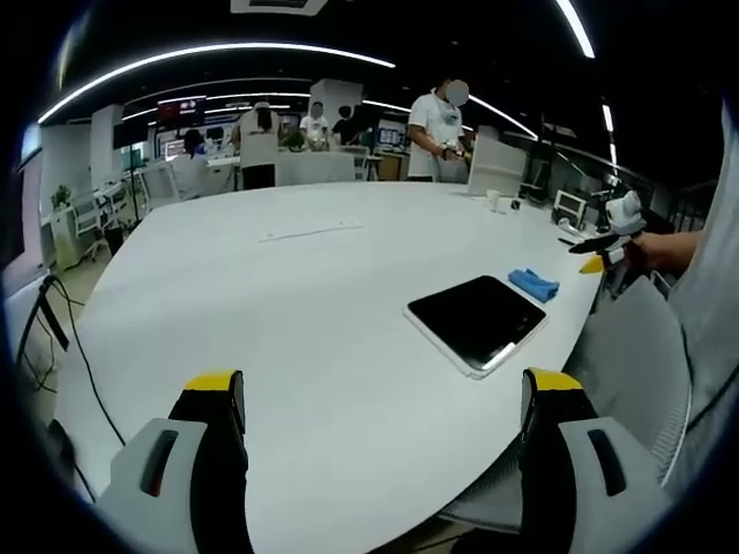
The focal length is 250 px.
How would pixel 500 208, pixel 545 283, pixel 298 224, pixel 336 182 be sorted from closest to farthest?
pixel 545 283, pixel 298 224, pixel 500 208, pixel 336 182

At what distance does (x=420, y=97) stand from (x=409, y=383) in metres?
2.099

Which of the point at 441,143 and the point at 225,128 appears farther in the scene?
the point at 225,128

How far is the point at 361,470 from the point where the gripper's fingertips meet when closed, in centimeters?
13.9

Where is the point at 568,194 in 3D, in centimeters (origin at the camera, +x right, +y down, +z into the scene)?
(114.5, -49.1, 108.8)

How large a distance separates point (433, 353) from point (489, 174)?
1433 millimetres

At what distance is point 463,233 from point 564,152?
6364 mm

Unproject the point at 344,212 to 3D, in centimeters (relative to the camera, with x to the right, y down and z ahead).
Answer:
(-11.7, -21.4, 81.1)

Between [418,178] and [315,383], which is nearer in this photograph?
[315,383]

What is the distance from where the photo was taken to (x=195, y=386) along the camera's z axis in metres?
0.075

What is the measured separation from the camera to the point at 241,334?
30.2cm

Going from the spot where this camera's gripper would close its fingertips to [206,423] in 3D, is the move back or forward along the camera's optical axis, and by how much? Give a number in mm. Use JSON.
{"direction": "back", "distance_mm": 65}

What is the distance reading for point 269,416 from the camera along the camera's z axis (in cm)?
20.9

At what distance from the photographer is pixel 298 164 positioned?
3.879 feet

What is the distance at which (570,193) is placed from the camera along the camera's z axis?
1097 mm

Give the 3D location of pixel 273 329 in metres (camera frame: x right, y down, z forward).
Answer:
(-0.150, 0.076, 0.319)

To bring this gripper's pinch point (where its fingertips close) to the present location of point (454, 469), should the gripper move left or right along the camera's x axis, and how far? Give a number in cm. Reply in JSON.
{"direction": "right", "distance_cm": 7.6}

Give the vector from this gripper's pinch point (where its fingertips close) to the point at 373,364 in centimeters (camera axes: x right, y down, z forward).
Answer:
(-0.4, 5.9, 16.5)

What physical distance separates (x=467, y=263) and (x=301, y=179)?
104.1 centimetres

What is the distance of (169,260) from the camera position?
0.448 metres

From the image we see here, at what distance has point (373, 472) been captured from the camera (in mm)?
172

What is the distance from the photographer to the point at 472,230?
0.788m

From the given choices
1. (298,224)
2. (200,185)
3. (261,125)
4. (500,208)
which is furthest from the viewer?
(200,185)

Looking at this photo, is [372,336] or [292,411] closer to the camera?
[292,411]

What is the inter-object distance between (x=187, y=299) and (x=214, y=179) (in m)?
2.512

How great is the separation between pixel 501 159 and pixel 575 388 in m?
1.696

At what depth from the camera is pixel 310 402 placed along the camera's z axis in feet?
0.763
